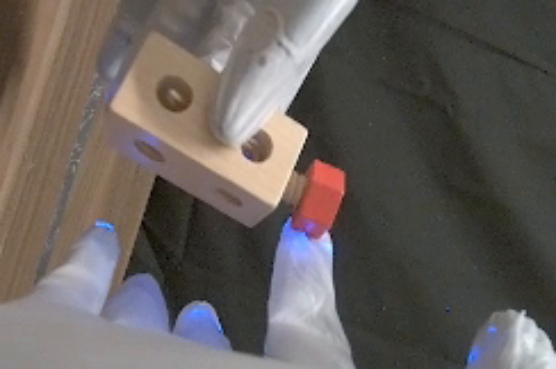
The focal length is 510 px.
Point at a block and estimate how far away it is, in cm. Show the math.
Position in the image: (203, 130)
Endpoints: (121, 82), (286, 188)
Size in the image = sqrt((286 - 121)**2 + (188 - 82)**2) = 196 px
Real size ~ 5.1 cm
Depth = focal length * real size / size in the image = 510 * 5.1 / 196 = 13.3 cm
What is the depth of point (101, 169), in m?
0.437
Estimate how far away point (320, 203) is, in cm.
14.6
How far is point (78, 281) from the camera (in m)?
0.121
